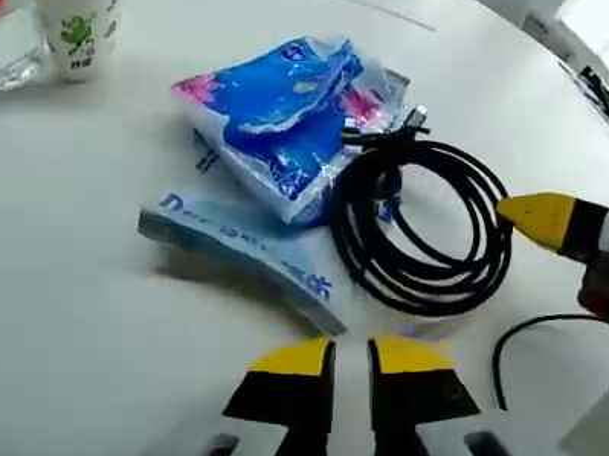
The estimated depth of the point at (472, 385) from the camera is 16.2 cm.
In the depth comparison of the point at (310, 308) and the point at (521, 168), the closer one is the point at (310, 308).
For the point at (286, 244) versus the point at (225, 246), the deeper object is the point at (286, 244).
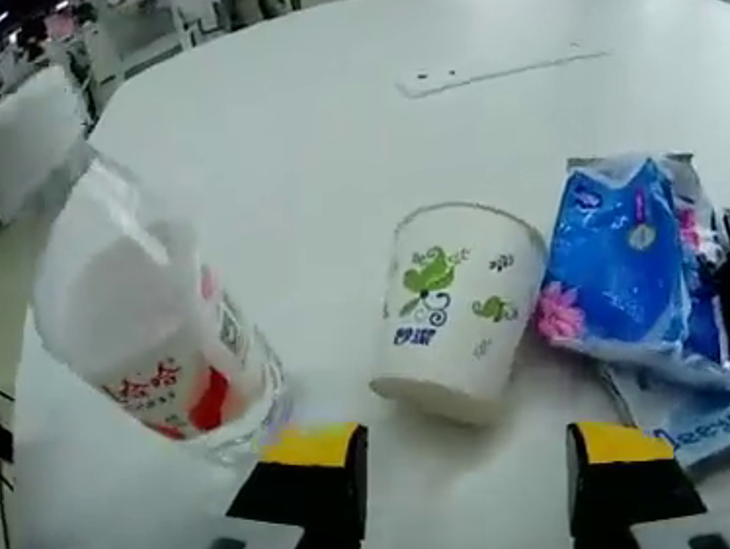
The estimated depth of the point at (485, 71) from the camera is 40.1 cm.
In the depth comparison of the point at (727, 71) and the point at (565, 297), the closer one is the point at (565, 297).
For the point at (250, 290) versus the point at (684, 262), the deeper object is the point at (250, 290).
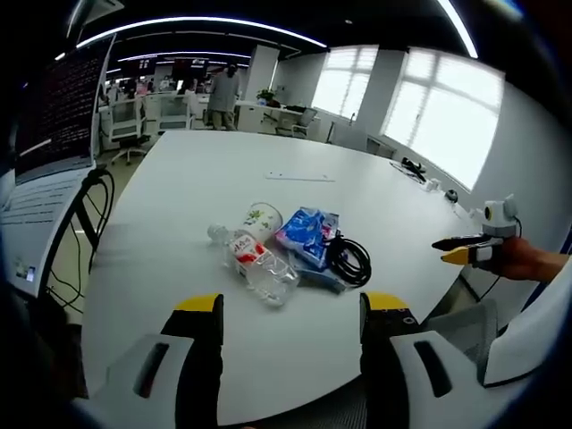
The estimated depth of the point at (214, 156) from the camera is 64.7 cm.
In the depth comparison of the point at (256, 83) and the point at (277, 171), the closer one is the point at (277, 171).
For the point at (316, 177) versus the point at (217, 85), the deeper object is the point at (217, 85).
